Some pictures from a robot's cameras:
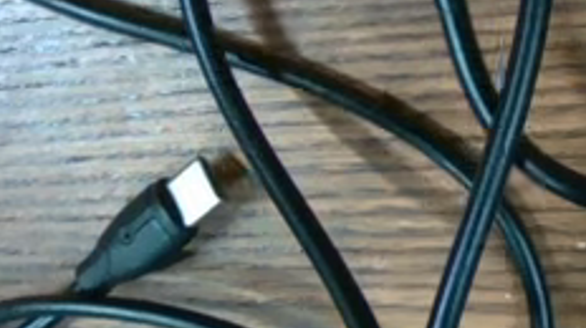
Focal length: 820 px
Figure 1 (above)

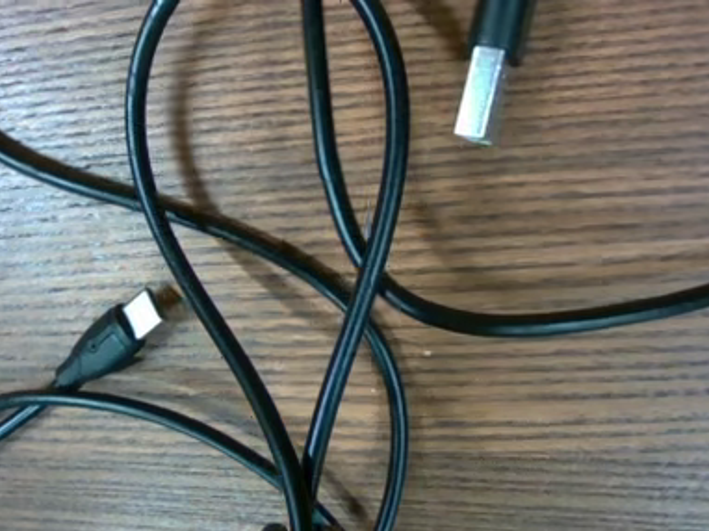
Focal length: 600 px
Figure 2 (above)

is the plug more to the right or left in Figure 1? left
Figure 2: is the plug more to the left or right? left
